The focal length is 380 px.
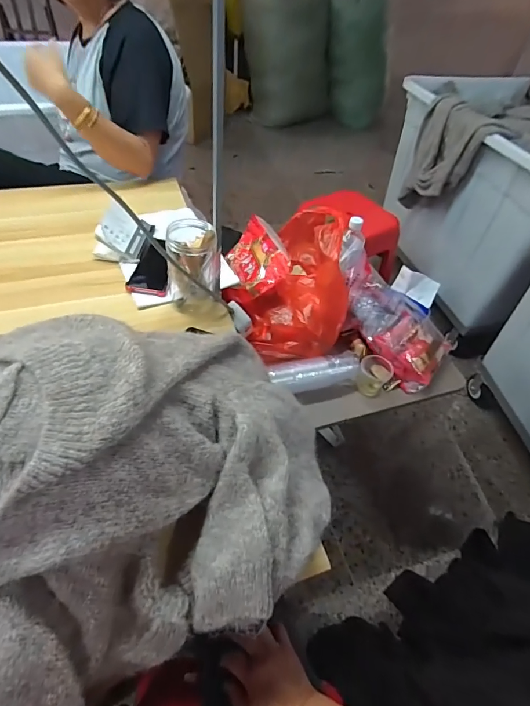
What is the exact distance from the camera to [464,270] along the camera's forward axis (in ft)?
4.65

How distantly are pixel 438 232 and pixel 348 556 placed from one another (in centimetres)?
122.3

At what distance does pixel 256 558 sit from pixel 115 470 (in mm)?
170

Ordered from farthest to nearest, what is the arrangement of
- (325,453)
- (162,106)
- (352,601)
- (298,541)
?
1. (325,453)
2. (352,601)
3. (162,106)
4. (298,541)

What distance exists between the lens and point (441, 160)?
1.30 metres

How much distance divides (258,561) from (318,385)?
43.7cm

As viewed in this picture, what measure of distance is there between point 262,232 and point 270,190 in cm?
163.4

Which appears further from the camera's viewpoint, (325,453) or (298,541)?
(325,453)

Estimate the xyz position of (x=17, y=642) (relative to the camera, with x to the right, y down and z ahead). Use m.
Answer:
(-0.209, 0.245, 0.320)

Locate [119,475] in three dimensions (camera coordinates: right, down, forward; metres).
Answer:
(-0.141, 0.119, 0.369)

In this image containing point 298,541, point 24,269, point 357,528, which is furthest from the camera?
point 357,528

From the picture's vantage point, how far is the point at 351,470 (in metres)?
1.28

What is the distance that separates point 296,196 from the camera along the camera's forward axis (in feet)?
7.54

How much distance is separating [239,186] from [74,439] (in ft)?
7.32

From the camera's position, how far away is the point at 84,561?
35.5cm

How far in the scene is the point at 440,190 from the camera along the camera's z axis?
1.33 metres

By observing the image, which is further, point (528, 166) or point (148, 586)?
point (528, 166)

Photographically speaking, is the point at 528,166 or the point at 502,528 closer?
the point at 528,166

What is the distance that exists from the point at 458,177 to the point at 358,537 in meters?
1.23

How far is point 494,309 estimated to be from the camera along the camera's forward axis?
1.30 meters

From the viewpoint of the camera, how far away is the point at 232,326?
2.271 feet

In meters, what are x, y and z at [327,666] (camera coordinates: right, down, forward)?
(0.126, 0.626, 0.757)

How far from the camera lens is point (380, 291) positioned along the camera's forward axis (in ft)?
2.89
